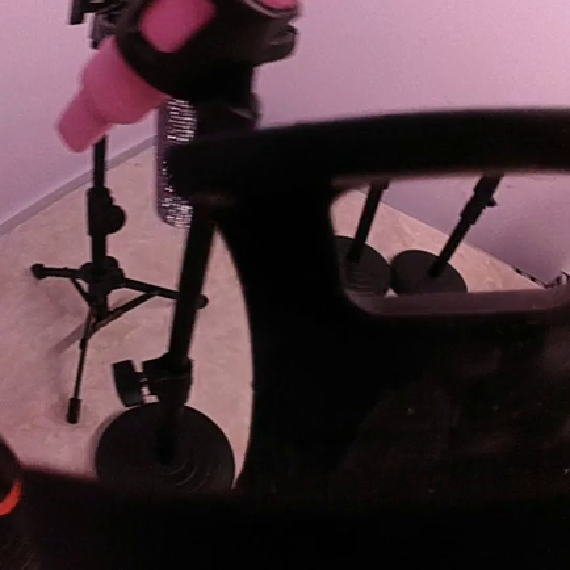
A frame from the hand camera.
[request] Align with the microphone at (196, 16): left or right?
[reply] left
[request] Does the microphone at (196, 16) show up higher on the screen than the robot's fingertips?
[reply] yes
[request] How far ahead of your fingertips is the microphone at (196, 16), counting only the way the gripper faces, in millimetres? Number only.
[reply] 72
